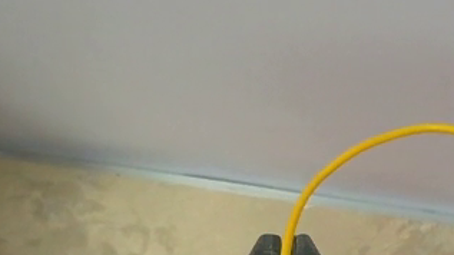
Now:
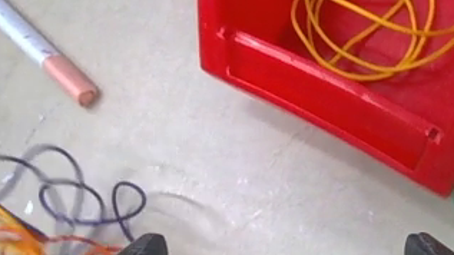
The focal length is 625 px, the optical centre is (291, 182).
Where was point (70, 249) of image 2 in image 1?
out of view
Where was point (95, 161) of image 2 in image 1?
out of view
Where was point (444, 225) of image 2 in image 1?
out of view
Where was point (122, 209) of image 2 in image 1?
out of view
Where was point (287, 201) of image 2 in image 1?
out of view
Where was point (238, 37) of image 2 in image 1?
out of view
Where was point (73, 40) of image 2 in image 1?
out of view
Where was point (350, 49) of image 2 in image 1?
out of view
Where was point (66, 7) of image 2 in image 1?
out of view
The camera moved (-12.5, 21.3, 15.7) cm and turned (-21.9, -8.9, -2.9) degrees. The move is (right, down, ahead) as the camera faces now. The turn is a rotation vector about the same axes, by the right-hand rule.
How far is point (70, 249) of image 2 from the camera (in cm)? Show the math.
Match in image 1: out of view, so can't triangulate
Estimated depth ≈ 31.2 cm
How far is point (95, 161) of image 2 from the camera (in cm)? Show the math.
Match in image 1: out of view, so can't triangulate
Estimated depth ≈ 31.5 cm
